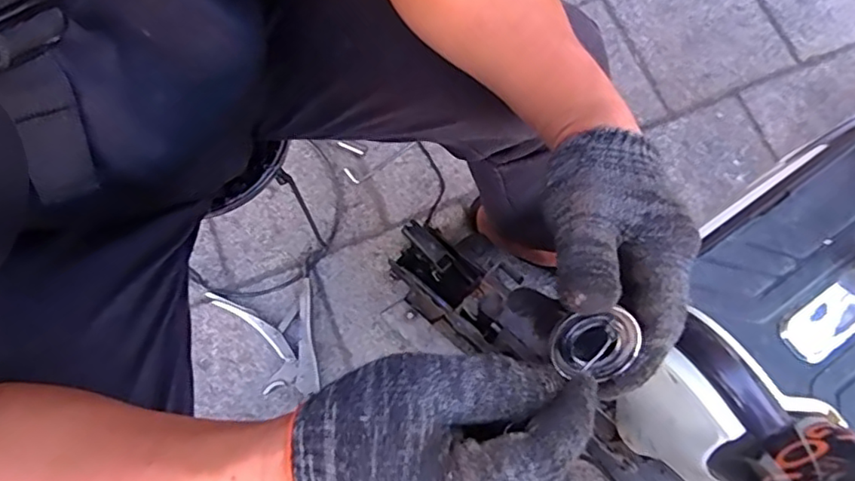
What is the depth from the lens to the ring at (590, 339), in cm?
30.1
